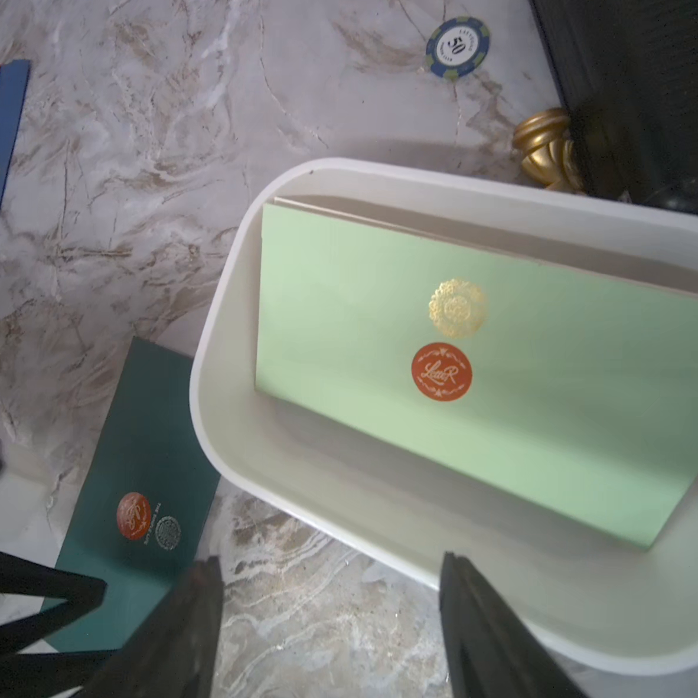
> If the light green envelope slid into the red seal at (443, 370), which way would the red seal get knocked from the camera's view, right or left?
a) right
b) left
b
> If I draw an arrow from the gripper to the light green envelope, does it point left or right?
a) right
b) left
a
